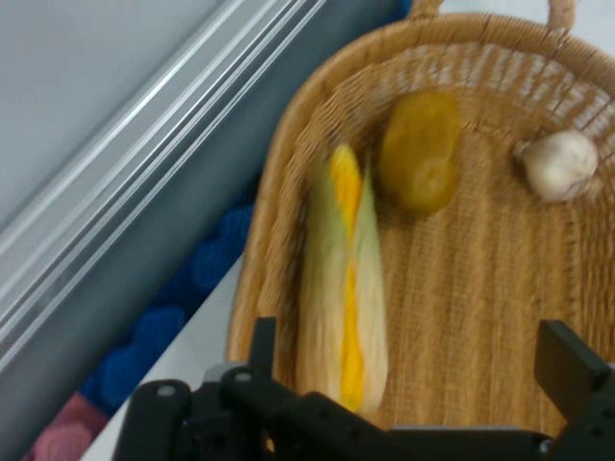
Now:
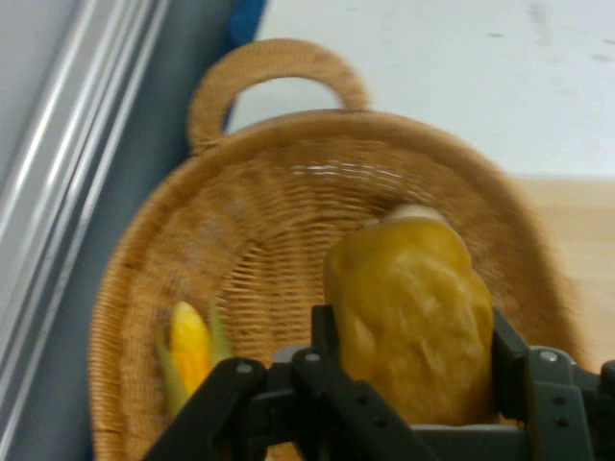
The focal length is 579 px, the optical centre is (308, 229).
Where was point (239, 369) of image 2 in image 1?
on the gripper
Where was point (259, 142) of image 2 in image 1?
[459, 23]
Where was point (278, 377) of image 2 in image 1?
on the gripper
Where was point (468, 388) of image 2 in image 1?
out of view
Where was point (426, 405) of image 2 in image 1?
out of view
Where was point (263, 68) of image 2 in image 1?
out of view
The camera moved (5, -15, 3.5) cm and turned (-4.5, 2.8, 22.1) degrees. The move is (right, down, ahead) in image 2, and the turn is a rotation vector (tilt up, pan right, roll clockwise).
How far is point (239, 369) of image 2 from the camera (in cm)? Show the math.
Same point in image 1: it moves with the camera, so can't triangulate
Depth by eye ≈ 13.1 cm
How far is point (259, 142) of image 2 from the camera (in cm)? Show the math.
Same point in image 1: (459, 23)
Lens distortion: small
Without the rotation = (459, 23) rotated by (4.5, -2.8, -22.1) degrees = (335, -65)
Disparity in y = -65 − 142 = -207 px
Pixels from centre = -65 − 229 = -294 px
Depth = (focal length × move down − pixels from centre × move ahead) ÷ disparity = (579 × (-15) − (-294) × 3.5) ÷ (-207) = (-8685 − (-1029)) ÷ (-207) = -7656 ÷ (-207) = 37.0 cm
